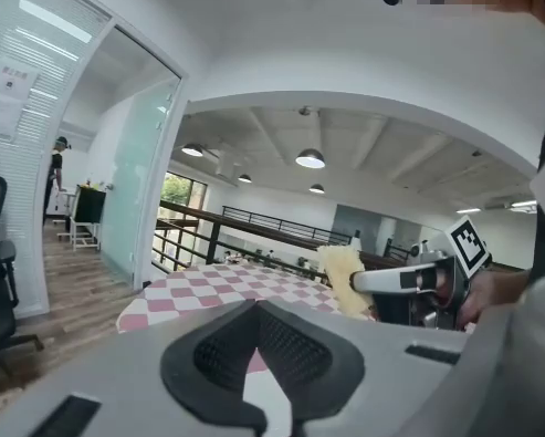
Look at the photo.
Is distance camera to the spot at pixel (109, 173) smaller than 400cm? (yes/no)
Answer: yes
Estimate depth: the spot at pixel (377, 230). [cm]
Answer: 570.8cm
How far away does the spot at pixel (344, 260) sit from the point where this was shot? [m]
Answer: 0.207m
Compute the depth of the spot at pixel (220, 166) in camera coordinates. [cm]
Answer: 489.8cm
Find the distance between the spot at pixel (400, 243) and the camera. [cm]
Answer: 544.4cm
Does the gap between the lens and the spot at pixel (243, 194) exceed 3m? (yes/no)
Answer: yes
